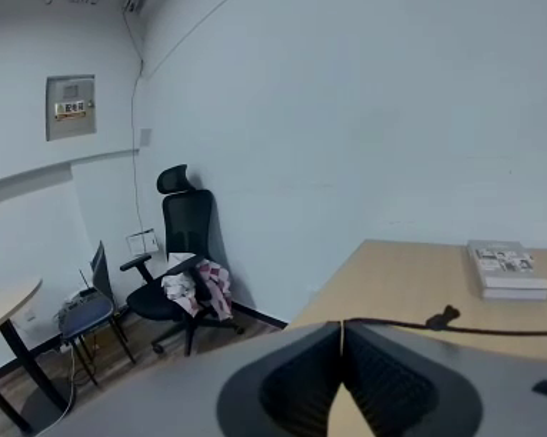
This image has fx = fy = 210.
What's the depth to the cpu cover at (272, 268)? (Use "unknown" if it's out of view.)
unknown
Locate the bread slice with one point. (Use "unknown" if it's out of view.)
unknown
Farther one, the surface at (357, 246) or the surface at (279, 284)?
The surface at (279, 284) is the more distant one.
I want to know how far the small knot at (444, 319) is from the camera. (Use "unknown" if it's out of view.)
Roughly 30.9 centimeters from the viewpoint.
